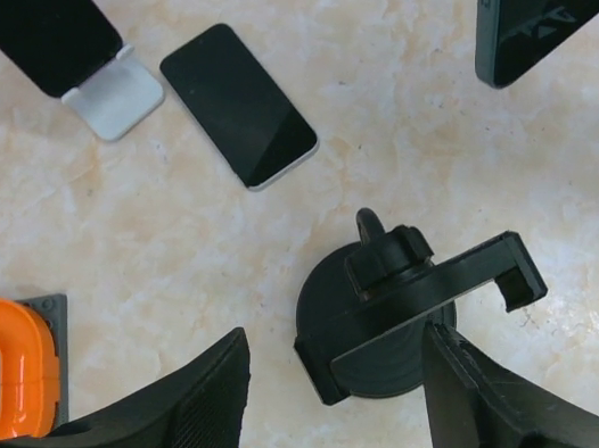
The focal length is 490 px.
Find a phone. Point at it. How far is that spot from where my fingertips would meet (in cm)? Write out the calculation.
Where the fingertips would meet: pixel (341, 337), depth ≈ 14.9 cm
Phone: pixel (241, 108), depth ≈ 39.7 cm
Forward = object depth − fingertip depth = 39.7 − 14.9 = 24.8 cm
Right of the fingertips ≈ -8.0 cm
Down from the fingertips ≈ -15.2 cm
Total distance = √(forward² + right² + down²) = √(24.8² + (-8.0)² + (-15.2)²) = 30.2 cm
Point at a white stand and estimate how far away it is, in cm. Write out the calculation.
Position in the image: (117, 97)
Edges: (85, 121), (148, 71)
Span in pixels = √((148 − 85)² + (121 − 71)²) = 80 px
Actual span ≈ 6.6 cm
Distance from the camera = focal length × actual span / span in pixels = 490 × 6.6 / 80 = 40.4 cm
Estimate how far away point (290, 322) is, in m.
0.36
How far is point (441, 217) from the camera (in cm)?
37.1
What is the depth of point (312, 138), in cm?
38.7
